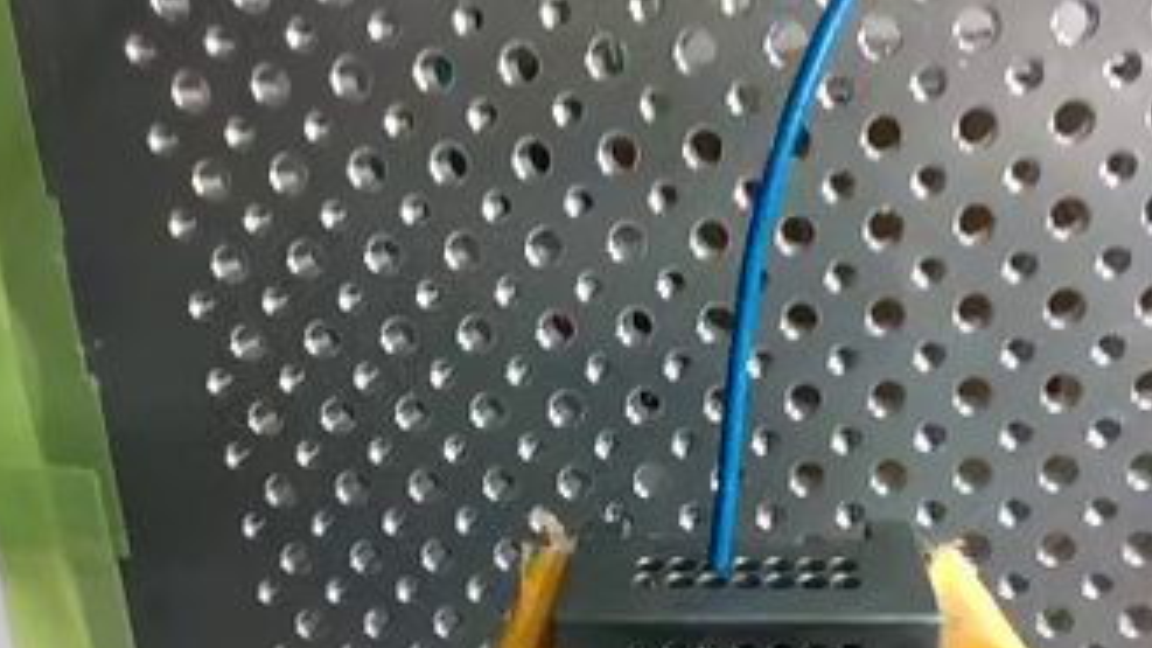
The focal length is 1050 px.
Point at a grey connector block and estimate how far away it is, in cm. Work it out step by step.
Position in the image: (814, 621)
Edge pixels: (558, 607), (936, 607)
Size in the image = 936 - 558 = 378 px
True size ≈ 3.9 cm
Distance = focal length · true size / size in the image = 1050 · 3.9 / 378 = 10.8 cm
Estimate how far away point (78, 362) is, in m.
0.276
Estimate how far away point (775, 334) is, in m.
0.251
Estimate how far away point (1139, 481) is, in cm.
25.5
